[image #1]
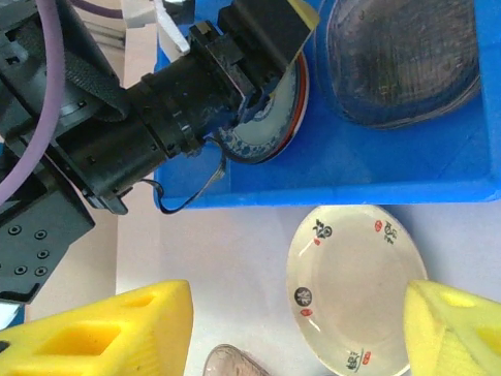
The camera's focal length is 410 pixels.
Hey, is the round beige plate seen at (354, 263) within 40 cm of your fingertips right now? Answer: yes
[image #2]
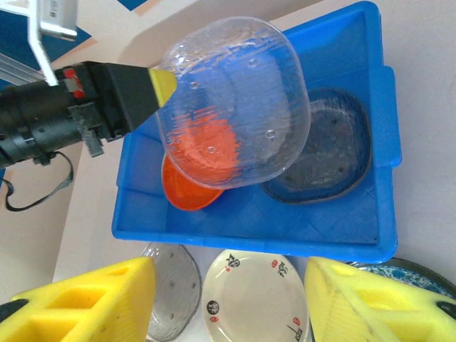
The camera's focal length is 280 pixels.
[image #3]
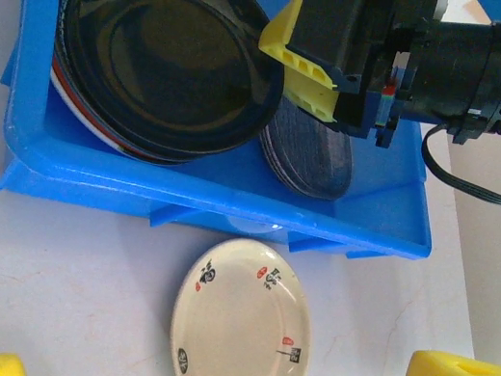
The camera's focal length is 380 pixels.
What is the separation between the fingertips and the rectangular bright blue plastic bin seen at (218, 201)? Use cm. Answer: about 10.7 cm
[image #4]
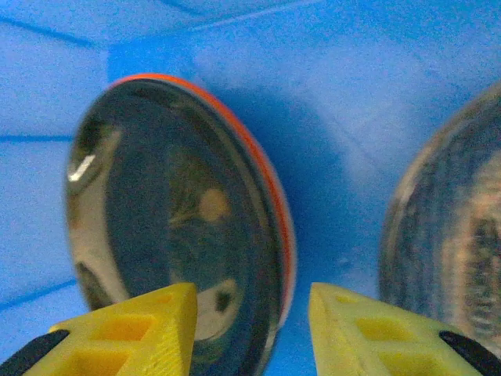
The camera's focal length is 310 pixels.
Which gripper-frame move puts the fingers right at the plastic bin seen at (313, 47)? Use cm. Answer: right 2.4 cm, then up 6.7 cm, then forward 6.6 cm
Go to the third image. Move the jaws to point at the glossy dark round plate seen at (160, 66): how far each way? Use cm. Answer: left 3.4 cm, then up 6.2 cm
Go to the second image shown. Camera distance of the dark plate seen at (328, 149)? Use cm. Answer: about 33.1 cm
